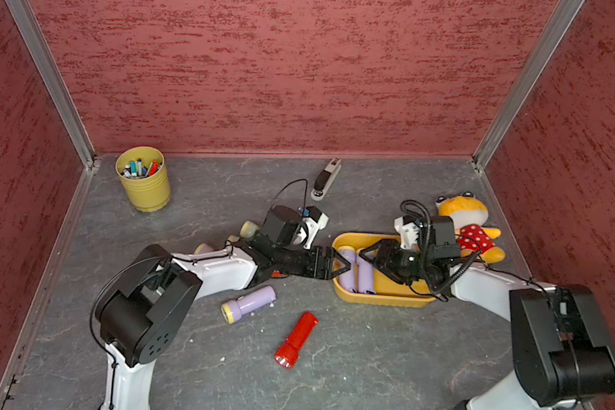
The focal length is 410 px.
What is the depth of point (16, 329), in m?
0.930
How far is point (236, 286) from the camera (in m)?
0.678
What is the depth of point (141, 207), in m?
1.067
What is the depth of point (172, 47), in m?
0.984
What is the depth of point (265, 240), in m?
0.764
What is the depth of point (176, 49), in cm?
98.8
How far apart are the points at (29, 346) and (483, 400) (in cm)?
89.2
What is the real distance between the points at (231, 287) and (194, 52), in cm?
60.5
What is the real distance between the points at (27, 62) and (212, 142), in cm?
50.3
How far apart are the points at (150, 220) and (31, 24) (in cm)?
52.9
